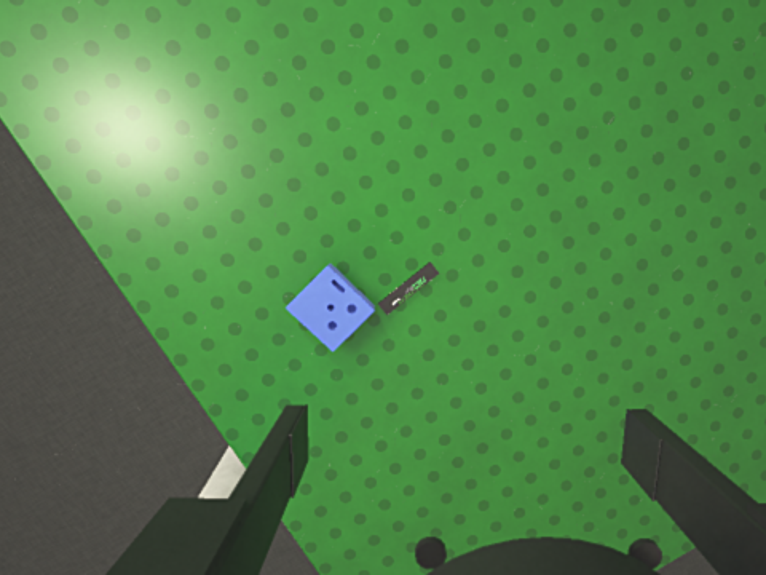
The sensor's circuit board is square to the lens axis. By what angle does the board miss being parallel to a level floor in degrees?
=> 9
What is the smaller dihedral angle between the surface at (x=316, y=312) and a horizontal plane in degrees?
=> 0
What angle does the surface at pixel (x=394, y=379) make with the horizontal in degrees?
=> 0
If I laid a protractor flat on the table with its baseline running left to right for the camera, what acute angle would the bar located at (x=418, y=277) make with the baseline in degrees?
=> 39
